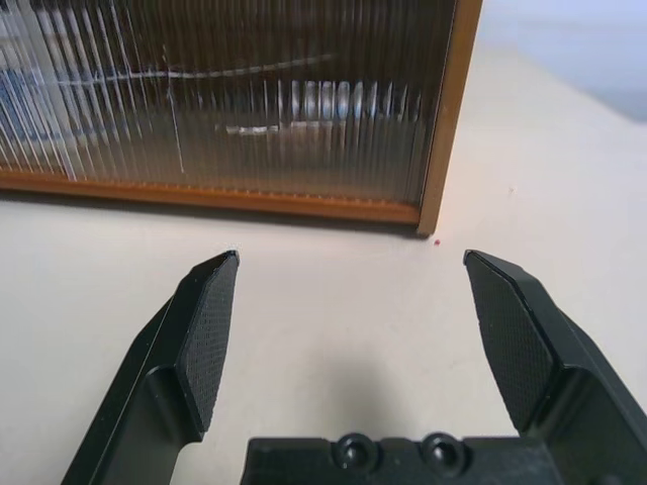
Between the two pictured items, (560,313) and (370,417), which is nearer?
(560,313)

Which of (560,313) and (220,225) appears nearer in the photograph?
(560,313)

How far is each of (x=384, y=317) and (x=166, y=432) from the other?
127 millimetres

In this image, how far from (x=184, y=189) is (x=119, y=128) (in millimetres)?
47

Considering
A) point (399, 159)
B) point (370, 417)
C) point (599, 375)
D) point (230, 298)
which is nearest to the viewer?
point (599, 375)

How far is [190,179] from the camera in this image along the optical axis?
9.15 inches

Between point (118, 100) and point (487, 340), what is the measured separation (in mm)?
209

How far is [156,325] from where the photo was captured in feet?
0.24

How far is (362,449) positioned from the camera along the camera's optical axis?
0.06m

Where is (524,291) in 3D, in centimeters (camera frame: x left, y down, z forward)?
(-4.3, 1.0, 8.2)

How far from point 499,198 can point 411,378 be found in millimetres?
155

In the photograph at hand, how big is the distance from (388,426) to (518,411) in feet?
0.24

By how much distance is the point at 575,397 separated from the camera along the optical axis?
0.223 ft

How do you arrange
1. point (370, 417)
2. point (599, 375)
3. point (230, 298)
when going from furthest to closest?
1. point (370, 417)
2. point (230, 298)
3. point (599, 375)

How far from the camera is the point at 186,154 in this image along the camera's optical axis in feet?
0.73

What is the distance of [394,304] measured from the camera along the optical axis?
0.626 feet

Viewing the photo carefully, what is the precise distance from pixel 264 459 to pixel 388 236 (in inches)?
7.17

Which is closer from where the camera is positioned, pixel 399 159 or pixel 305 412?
pixel 305 412

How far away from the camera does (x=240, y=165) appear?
22.3 cm

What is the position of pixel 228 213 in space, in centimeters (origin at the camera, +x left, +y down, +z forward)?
(5.5, -1.8, 24.7)

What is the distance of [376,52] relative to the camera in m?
0.18

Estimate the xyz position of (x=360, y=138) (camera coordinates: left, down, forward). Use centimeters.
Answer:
(-2.2, -5.3, 20.6)

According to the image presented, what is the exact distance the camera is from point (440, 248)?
0.737ft
